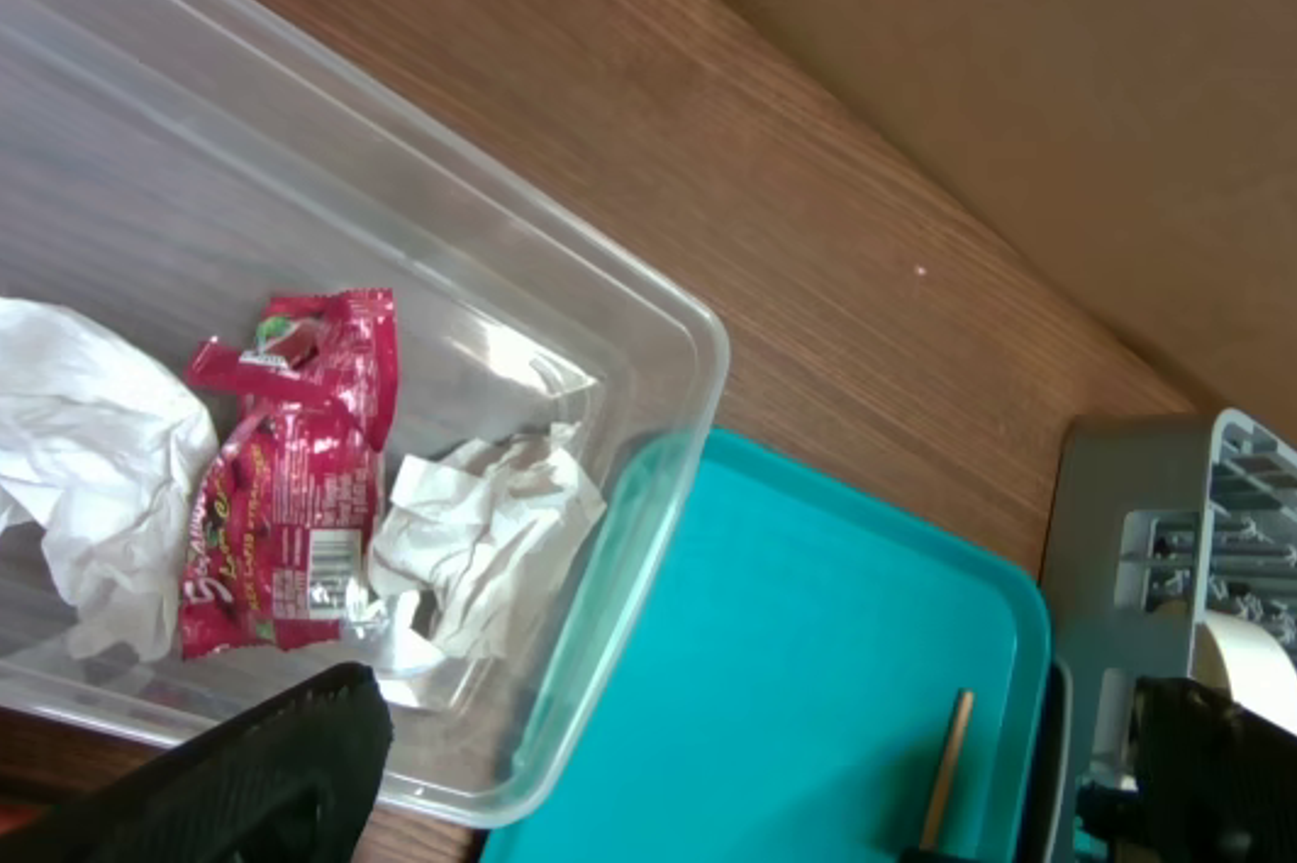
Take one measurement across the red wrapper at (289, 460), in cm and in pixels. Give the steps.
Actual span ≈ 12.4 cm
Opposite edges: (285, 646), (293, 298)
Span in the image = √((293 − 285)² + (646 − 298)²) = 348 px
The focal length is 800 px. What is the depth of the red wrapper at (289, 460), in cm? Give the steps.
Distance from the camera = focal length × actual span ÷ span in the image = 800 × 12.4 ÷ 348 = 28.5 cm
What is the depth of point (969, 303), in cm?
51.4
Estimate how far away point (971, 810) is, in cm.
46.2
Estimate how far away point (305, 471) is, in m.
0.29
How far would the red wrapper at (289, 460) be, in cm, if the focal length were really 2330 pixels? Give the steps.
Distance from the camera = focal length × actual span ÷ span in the image = 2330 × 12.4 ÷ 348 = 83.0 cm
